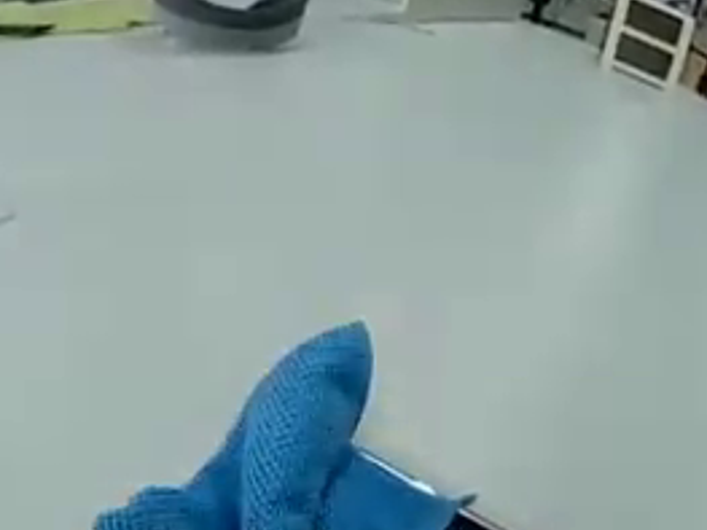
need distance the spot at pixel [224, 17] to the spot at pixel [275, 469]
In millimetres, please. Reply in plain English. About 510 mm, straight-line.
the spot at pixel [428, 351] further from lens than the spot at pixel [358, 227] no
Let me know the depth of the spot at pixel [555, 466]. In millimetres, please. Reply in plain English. About 176 mm.
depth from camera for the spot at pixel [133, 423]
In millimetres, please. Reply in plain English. About 156 mm.
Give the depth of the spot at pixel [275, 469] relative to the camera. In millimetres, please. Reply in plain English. Looks like 118 mm.
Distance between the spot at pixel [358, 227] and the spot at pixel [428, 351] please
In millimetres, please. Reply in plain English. Just about 88 mm.
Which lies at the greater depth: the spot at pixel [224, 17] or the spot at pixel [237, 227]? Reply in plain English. Looks like the spot at pixel [224, 17].
